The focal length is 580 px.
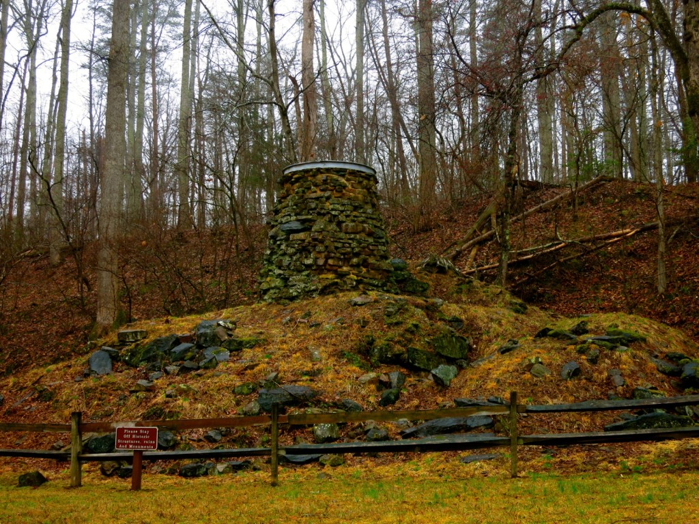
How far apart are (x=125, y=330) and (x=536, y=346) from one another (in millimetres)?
7236

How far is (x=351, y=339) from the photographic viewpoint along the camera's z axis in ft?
31.6

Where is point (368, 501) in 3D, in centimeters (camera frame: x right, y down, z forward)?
(17, 212, 511)

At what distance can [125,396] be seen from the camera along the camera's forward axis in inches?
344

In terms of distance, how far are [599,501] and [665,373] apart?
4260 mm

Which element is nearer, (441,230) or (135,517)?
(135,517)

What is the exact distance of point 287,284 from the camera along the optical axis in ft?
37.8

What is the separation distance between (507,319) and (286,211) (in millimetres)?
4861

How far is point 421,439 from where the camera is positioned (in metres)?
6.80

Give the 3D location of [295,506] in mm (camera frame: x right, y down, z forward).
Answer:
(-474, 2137, 5051)

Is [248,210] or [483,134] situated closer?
[483,134]

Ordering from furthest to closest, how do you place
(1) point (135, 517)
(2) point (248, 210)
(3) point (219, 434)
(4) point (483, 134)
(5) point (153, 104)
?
(5) point (153, 104) → (2) point (248, 210) → (4) point (483, 134) → (3) point (219, 434) → (1) point (135, 517)

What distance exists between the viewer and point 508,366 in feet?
28.4

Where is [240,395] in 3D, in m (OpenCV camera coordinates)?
(-1.58, 1.94, 8.40)

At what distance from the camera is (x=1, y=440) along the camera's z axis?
28.3ft

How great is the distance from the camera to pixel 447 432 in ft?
24.0

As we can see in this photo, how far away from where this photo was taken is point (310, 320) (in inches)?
412

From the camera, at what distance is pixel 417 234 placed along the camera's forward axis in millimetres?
18000

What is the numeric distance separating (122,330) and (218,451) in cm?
542

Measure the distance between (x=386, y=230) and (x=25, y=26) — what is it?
17183mm

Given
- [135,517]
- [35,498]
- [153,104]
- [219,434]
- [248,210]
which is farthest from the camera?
[153,104]

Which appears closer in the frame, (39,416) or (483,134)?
(39,416)

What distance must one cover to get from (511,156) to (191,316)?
25.1 ft
